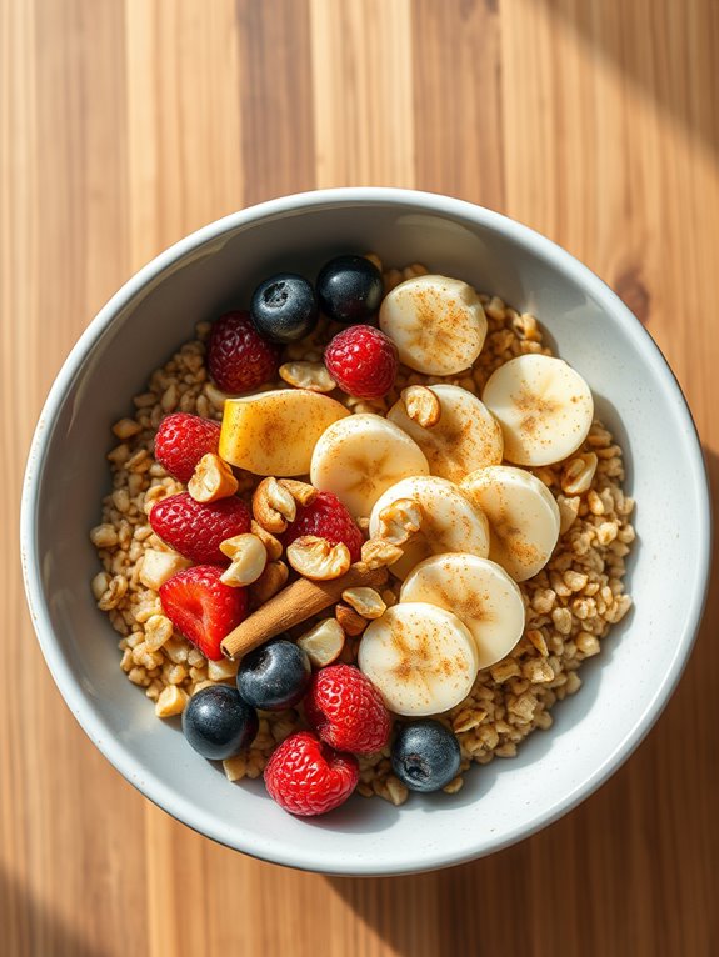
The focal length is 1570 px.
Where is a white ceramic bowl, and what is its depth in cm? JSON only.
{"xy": [577, 339], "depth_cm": 40.4}
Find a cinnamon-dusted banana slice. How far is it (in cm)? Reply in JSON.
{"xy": [472, 600], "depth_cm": 39.1}
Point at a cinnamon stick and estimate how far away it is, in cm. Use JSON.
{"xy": [295, 607], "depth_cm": 38.7}
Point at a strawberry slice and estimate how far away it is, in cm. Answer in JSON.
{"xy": [203, 607], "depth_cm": 38.8}
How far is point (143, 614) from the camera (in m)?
0.403
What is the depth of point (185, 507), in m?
0.390
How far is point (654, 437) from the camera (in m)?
0.397
